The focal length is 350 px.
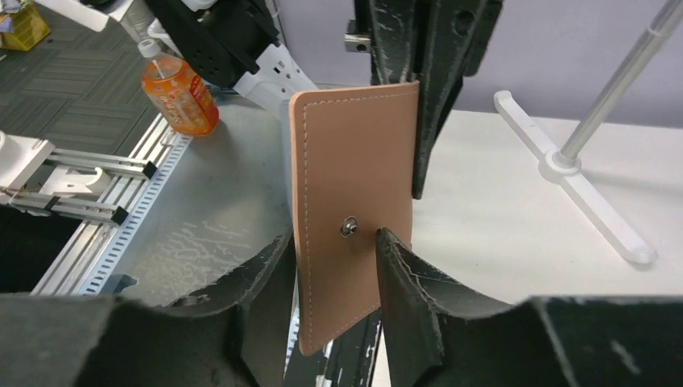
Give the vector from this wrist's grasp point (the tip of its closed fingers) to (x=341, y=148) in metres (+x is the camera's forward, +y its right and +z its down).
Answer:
(-0.024, 0.002, -0.033)

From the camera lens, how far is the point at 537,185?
0.58 m

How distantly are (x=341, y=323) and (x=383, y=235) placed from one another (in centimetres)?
5.1

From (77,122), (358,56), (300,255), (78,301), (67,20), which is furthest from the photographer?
(67,20)

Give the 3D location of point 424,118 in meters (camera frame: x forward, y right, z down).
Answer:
(0.155, 0.037, -0.034)

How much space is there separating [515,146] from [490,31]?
20.28 inches

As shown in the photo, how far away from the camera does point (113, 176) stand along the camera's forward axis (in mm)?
712

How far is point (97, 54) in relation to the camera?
2483mm

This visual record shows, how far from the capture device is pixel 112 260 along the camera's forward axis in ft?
1.99

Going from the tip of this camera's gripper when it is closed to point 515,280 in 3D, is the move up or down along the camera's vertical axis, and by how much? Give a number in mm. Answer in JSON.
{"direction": "down", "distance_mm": 107}

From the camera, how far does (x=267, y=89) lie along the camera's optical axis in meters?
0.39

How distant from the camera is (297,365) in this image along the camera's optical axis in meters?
0.47

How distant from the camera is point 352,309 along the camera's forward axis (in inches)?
6.27

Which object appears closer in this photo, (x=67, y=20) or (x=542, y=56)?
(x=542, y=56)

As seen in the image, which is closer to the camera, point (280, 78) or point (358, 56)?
point (280, 78)

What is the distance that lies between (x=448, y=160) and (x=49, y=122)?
8.249 feet

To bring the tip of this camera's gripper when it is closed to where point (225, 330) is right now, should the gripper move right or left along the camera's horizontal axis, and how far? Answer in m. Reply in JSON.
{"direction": "left", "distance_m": 0.016}

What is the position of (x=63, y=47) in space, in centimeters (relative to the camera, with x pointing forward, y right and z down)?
(259.8, -208.3, -110.4)

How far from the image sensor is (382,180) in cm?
14.9

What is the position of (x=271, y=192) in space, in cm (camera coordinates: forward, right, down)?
(64.0, -12.6, -0.5)

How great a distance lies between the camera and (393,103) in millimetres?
140

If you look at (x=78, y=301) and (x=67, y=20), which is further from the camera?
(x=67, y=20)

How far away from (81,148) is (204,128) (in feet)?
5.64

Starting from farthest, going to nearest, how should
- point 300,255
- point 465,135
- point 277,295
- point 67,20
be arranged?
1. point 67,20
2. point 465,135
3. point 300,255
4. point 277,295

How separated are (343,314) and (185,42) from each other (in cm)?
32.6

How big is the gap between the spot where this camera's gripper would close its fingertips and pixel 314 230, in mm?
23

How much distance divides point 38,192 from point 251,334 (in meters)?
0.89
